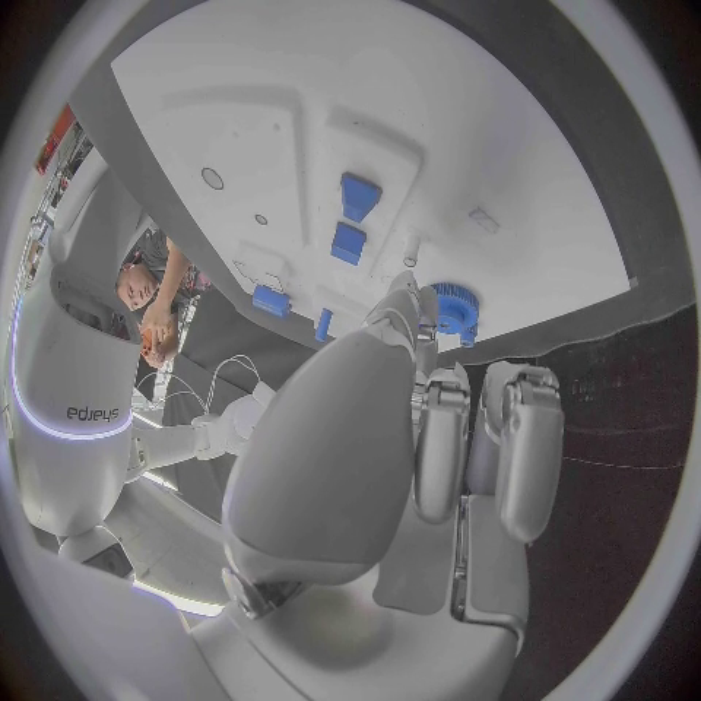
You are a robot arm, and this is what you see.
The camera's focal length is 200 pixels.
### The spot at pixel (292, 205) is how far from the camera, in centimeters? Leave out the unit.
13.1

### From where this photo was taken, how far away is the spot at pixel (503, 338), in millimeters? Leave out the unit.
198

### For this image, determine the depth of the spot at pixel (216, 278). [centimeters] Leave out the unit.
41.3

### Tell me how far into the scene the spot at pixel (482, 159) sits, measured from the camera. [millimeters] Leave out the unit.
69

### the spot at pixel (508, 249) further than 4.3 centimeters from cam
yes

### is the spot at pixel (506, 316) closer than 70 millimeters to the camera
no

